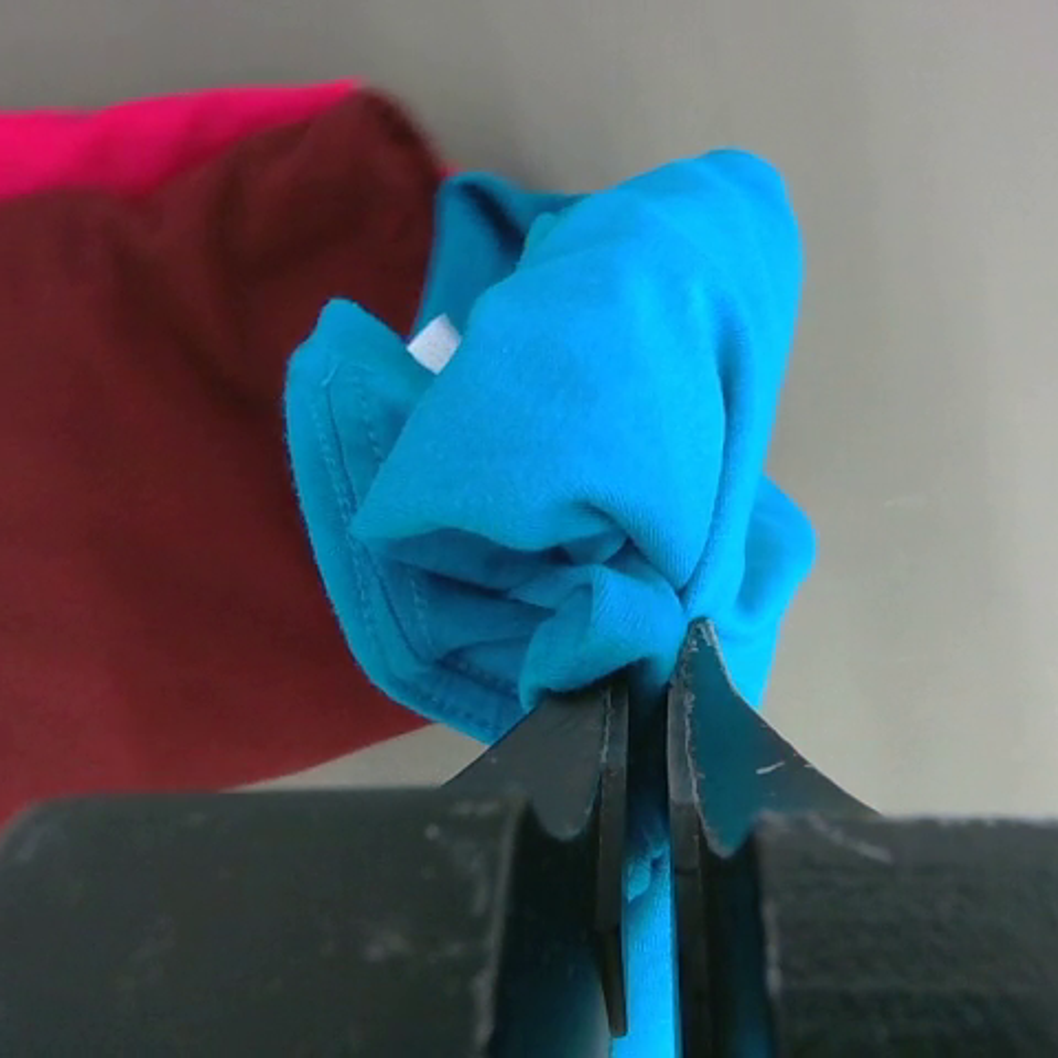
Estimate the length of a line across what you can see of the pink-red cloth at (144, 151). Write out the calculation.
Actual size ≈ 2.6 cm
Edge pixels: (138, 102), (149, 190)
Apparent size = sqrt((149 - 138)^2 + (190 - 102)^2) = 89 px
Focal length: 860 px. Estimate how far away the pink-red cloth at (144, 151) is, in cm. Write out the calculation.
Depth = focal length * actual size / apparent size = 860 * 2.6 / 89 = 25.1 cm
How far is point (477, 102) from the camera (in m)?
0.313
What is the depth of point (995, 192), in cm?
36.3
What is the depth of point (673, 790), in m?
0.079
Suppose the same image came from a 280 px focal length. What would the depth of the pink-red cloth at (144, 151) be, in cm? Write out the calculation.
Depth = focal length * actual size / apparent size = 280 * 2.6 / 89 = 8.2 cm
